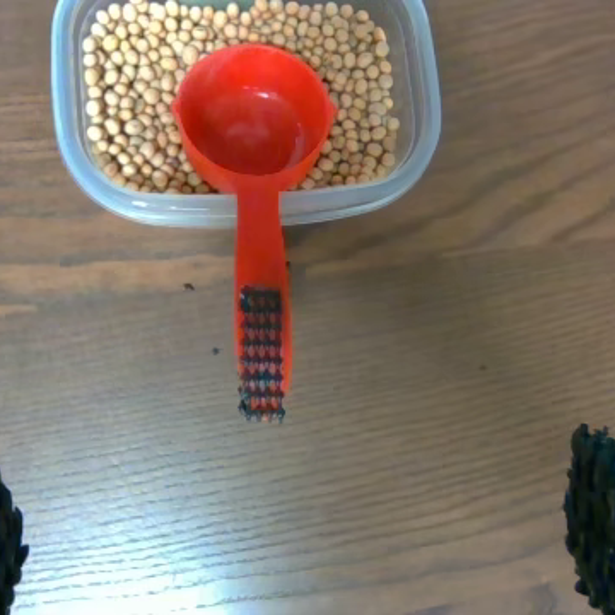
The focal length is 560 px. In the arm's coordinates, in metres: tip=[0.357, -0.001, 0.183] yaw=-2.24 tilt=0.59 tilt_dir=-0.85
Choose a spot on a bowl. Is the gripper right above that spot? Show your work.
Bowl: at (340, 202)
Spot straight below the gripper: (228, 429)
Offset right in the image ≈ 0.040 m
Offset up in the image ≈ 0.096 m
Image right, in the arm's axes = (cos(yaw), sin(yaw)) = (cos(-2.24), sin(-2.24)) = (-0.620, -0.784)
Image up, in the arm's axes = (-sin(yaw), cos(yaw)) = (0.784, -0.620)
Move = offset right × image right + offset up × image up = 0.040 × (-0.620, -0.784) + 0.096 × (0.784, -0.620) = (0.050, -0.091) m
New position = tip + move = (0.357, -0.001) + (0.050, -0.091) = (0.407, -0.092) m
Length of the move = √(0.050² + (-0.091)²) = 0.104 m
Lined up (within 0.02 m)? 0.104 ≥ 0.02, so no
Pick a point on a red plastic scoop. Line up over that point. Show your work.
Red plastic scoop: at (253, 110)
Spot straight below the gripper: (228, 429)
Offset right in the image ≈ 0.006 m
Offset up in the image ≈ 0.140 m
Image right, in the arm's axes = (cos(yaw), sin(yaw)) = (cos(-2.24), sin(-2.24)) = (-0.620, -0.784)
Image up, in the arm's axes = (-sin(yaw), cos(yaw)) = (0.784, -0.620)
Move = offset right × image right + offset up × image up = 0.006 × (-0.620, -0.784) + 0.140 × (0.784, -0.620) = (0.106, -0.092) m
New position = tip + move = (0.357, -0.001) + (0.106, -0.092) = (0.463, -0.093) m
Length of the move = √(0.106² + (-0.092)²) = 0.140 m
Lined up to begin with (within 0.02 m)? 0.140 ≥ 0.02, so no
